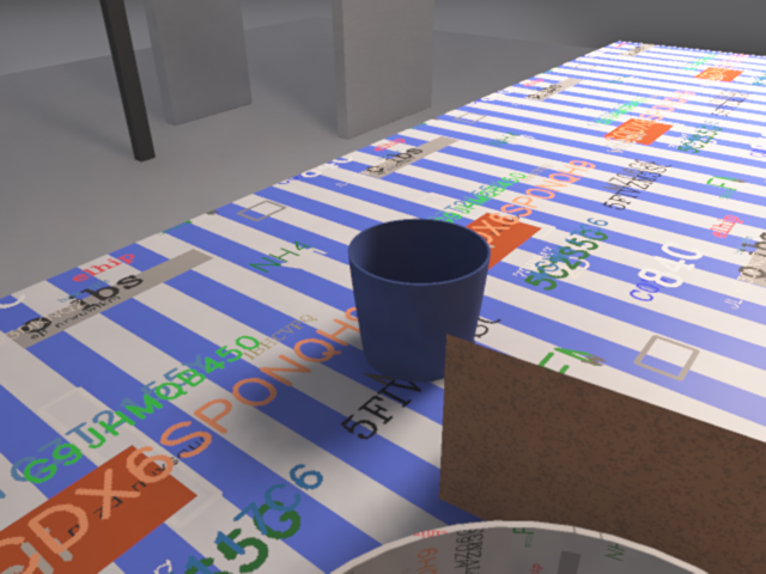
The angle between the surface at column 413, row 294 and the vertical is 4°.
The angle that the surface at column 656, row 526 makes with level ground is 90°.
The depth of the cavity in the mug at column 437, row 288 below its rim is 0.064 m.
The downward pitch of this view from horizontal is 31°.
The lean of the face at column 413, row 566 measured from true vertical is 0°.
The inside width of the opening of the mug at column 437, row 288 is 0.076 m.
